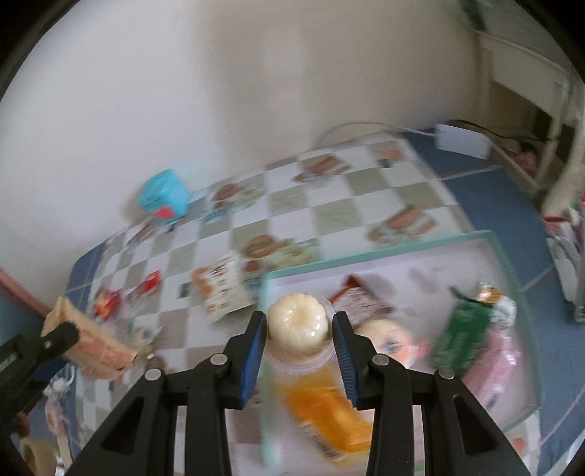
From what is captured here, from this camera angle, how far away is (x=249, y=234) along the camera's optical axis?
0.342 m

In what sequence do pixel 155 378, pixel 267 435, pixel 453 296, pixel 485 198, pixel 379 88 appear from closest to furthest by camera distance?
pixel 155 378 → pixel 267 435 → pixel 453 296 → pixel 485 198 → pixel 379 88

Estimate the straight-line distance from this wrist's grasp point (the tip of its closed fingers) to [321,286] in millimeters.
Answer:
135

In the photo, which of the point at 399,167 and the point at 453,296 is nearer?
the point at 453,296

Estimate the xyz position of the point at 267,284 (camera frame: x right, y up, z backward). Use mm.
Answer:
(-33, -30, -252)

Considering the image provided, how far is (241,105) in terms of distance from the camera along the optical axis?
13.11 inches

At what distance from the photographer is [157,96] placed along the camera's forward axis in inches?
10.77

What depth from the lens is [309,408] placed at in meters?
0.157

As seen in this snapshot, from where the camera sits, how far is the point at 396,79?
30.5 cm

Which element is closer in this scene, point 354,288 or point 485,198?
point 354,288

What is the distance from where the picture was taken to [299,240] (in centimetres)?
31.1

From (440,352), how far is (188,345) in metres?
0.299

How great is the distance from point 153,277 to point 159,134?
0.281 metres

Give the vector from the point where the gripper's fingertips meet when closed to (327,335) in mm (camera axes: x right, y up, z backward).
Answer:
(14, -1, 24)

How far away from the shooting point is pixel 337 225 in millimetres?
308

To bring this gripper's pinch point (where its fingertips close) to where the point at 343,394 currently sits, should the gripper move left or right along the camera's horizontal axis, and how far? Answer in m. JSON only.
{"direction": "right", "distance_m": 0.038}

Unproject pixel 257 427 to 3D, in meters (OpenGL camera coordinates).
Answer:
(-0.042, -0.183, -0.190)

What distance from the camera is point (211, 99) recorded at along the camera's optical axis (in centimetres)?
31.1

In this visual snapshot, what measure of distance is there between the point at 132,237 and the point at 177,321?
1.060ft

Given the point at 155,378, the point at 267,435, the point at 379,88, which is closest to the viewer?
the point at 155,378

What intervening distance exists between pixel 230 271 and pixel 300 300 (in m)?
0.204

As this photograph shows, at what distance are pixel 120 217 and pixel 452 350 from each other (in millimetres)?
719

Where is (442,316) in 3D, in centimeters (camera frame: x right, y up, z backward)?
(16.0, -6.4, -20.4)

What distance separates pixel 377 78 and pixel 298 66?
15.3 cm

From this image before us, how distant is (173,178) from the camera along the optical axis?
389 millimetres

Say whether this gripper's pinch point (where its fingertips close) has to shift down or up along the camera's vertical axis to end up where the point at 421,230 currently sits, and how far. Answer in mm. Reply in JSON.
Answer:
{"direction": "up", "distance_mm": 74}

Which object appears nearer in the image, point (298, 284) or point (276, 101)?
point (298, 284)
